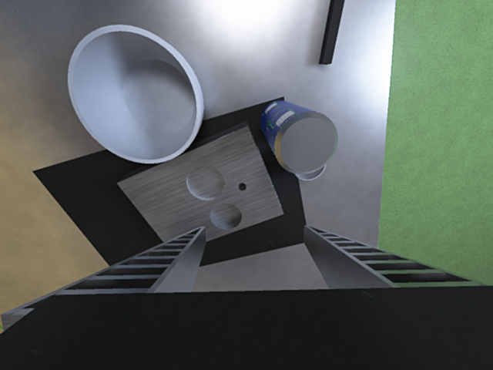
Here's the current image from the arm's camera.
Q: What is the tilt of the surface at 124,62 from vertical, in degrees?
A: 25°
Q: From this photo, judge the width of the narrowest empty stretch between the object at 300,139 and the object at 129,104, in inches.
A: 2.8 inches
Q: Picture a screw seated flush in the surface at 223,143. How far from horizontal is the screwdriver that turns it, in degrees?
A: 90°
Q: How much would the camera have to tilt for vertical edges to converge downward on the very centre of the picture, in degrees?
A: 26°
